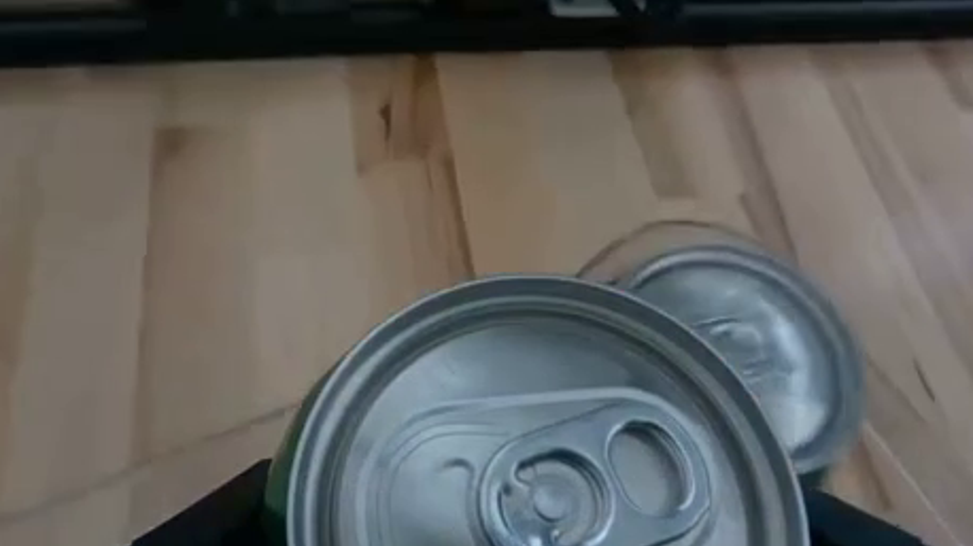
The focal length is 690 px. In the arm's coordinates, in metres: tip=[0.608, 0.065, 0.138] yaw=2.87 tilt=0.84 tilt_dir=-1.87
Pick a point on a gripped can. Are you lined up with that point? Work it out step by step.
Gripped can: at (536, 521)
Where the gripper would land, going straight down: (492, 484)
Offset right in the image ~ 0.001 m
Offset up in the image ~ -0.014 m
Image right, in the arm's axes = (cos(yaw), sin(yaw)) = (cos(2.87), sin(2.87)) = (-0.963, 0.268)
Image up, in the arm's axes = (-sin(yaw), cos(yaw)) = (-0.268, -0.963)
Move = offset right * image right + offset up * image up = 0.001 * (-0.963, 0.268) + (-0.014) * (-0.268, -0.963) = (0.003, 0.014) m
Goal = tip + move = (0.608, 0.065) + (0.003, 0.014) = (0.611, 0.079) m
Length of the move = sqrt(0.003**2 + 0.014**2) = 0.014 m
Lined up (within 0.02 m)? 0.014 < 0.02, so yes
